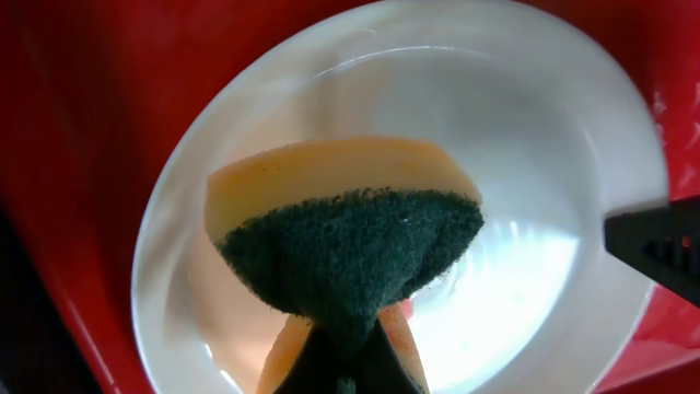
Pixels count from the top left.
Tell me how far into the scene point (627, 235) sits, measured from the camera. around 14 cm
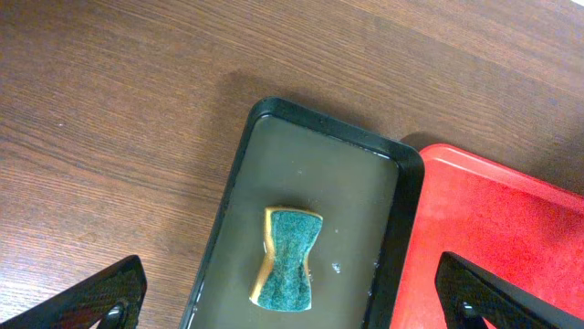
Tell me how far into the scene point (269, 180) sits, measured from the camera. around 31 cm
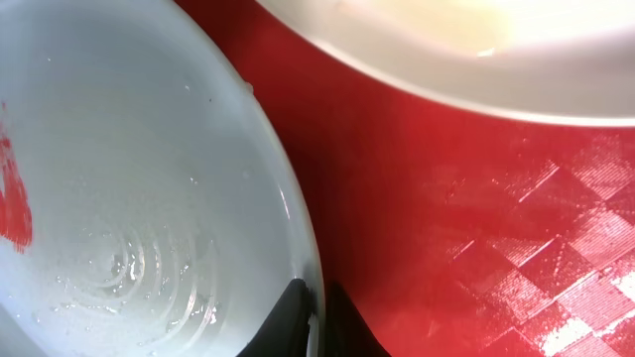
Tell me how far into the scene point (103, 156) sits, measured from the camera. around 11 cm
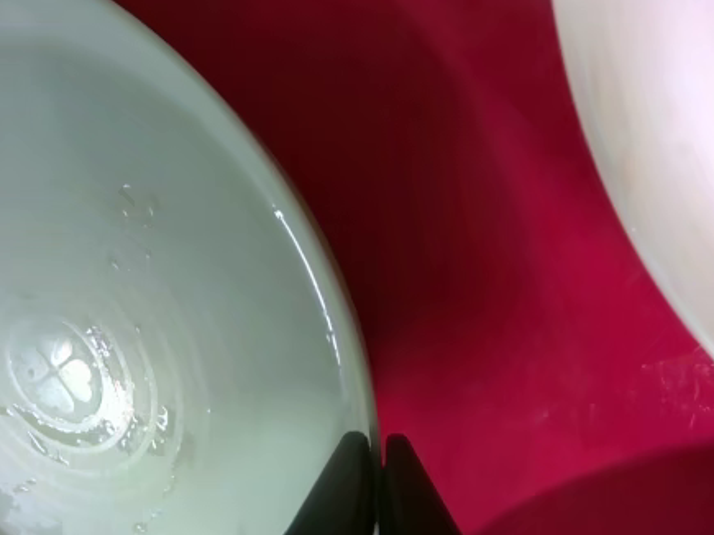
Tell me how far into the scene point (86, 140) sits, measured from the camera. around 12 cm
